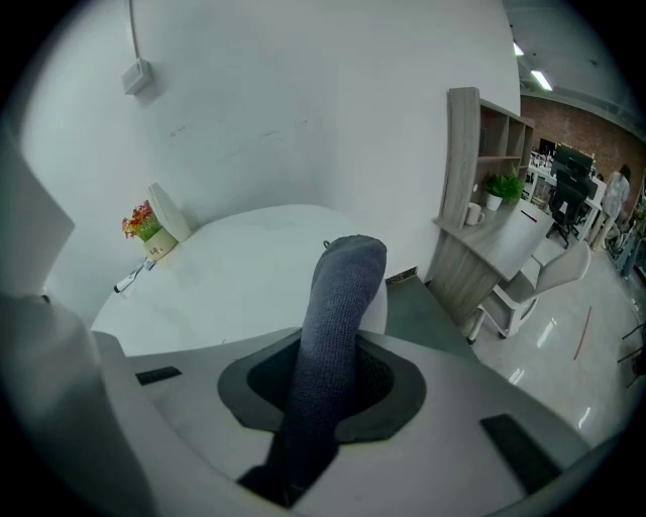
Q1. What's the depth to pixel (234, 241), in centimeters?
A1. 29.1 centimeters.

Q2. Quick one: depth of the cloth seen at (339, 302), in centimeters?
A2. The depth is 9.0 centimeters.

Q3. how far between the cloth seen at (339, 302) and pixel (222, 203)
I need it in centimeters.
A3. About 53.7 centimeters apart.

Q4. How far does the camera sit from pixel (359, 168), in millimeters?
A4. About 477 millimeters.

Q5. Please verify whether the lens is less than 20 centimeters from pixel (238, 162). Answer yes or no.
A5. no

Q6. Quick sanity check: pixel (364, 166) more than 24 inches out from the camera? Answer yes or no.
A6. no

